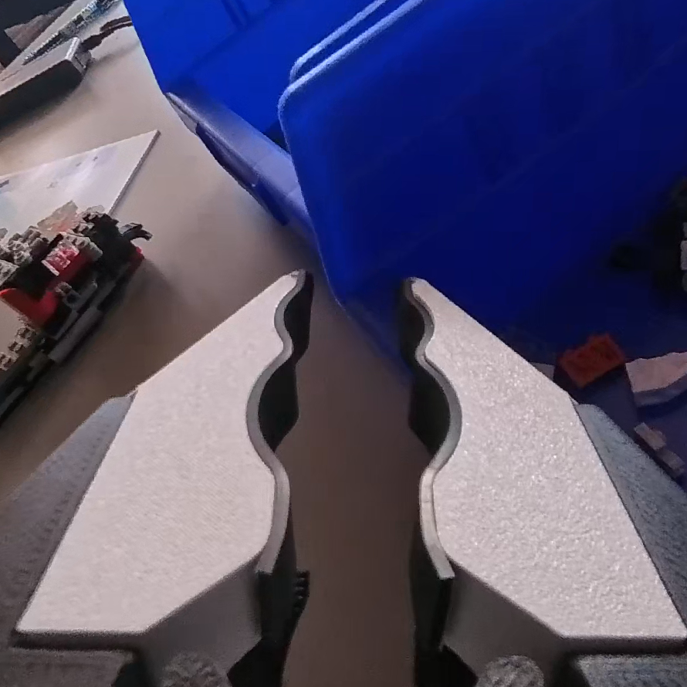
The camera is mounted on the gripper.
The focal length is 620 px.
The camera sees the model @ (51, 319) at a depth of 30.2 centimetres.
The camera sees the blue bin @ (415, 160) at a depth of 15.9 centimetres.
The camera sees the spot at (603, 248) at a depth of 20.2 centimetres.
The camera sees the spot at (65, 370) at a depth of 30.7 centimetres.
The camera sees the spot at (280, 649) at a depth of 17.5 centimetres.
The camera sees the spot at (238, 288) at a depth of 28.6 centimetres.
